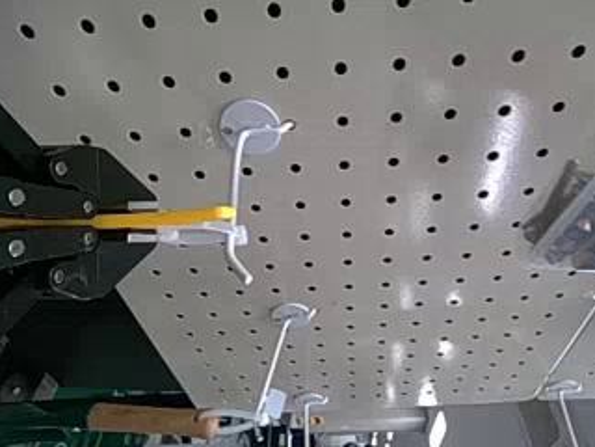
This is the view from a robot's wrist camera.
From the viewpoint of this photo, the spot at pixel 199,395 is 0.459 m away.
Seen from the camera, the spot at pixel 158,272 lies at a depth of 0.314 m.
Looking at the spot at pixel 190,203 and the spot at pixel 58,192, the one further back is the spot at pixel 190,203.
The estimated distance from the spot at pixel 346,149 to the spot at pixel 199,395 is 0.357 m.
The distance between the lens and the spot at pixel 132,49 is 0.196 m.
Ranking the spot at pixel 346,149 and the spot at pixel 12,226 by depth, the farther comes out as the spot at pixel 346,149.
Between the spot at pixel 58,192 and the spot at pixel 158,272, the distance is 0.205 m.
